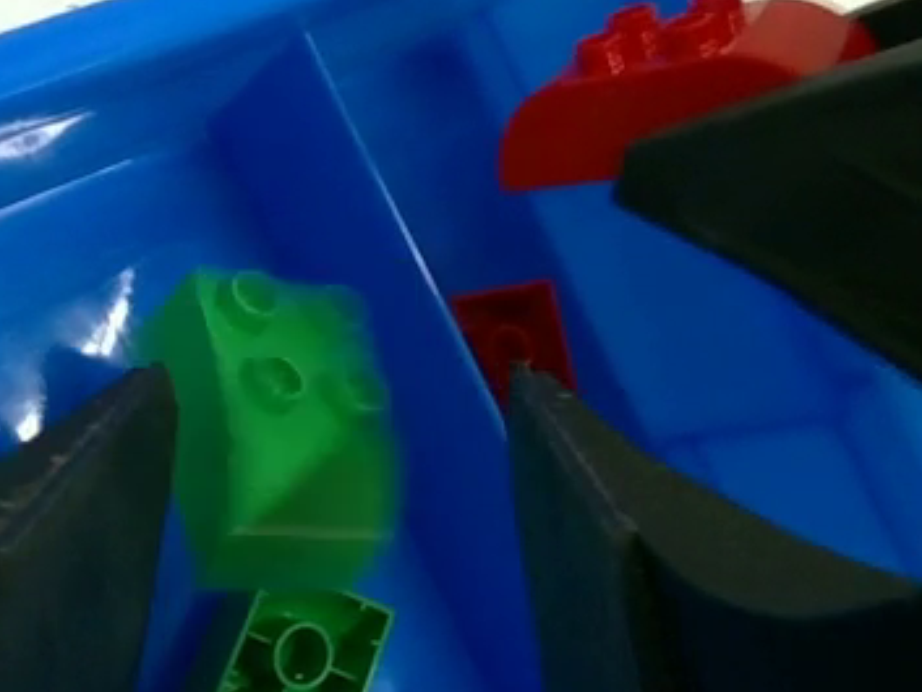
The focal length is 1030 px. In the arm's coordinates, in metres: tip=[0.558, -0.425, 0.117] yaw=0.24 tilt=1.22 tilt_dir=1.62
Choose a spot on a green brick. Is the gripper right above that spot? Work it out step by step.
Green brick: pixel (283, 434)
Where the gripper would land: (229, 435)
Error right in the image ~ 0.010 m
Error up in the image ~ 0.001 m
Image right, in the arm's axes = (cos(yaw), sin(yaw)) = (cos(0.24), sin(0.24)) = (0.971, 0.238)
Image up, in the arm's axes = (-sin(yaw), cos(yaw)) = (-0.238, 0.971)
Move = error right * image right + error up * image up = 0.010 * (0.971, 0.238) + 0.001 * (-0.238, 0.971) = (0.009, 0.003) m
Target = tip + move = (0.558, -0.425) + (0.009, 0.003) = (0.567, -0.422) m
Distance to move = sqrt(0.009**2 + 0.003**2) = 0.009 m
Lined up (within 0.02 m)? 0.009 < 0.02, so yes
